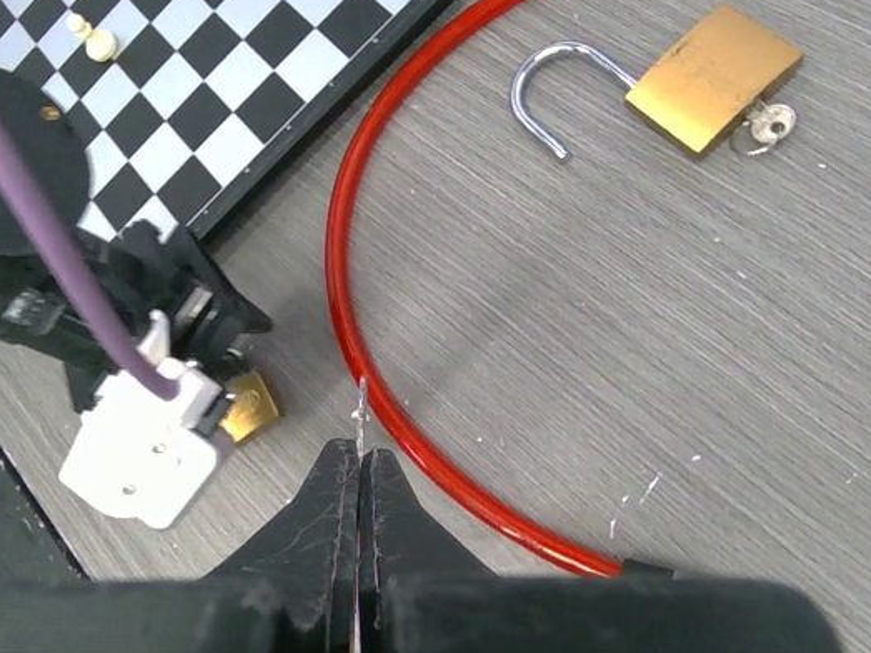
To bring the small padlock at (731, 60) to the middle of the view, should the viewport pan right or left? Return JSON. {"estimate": "right"}
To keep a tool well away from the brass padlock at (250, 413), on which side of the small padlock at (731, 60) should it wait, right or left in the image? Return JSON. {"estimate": "right"}
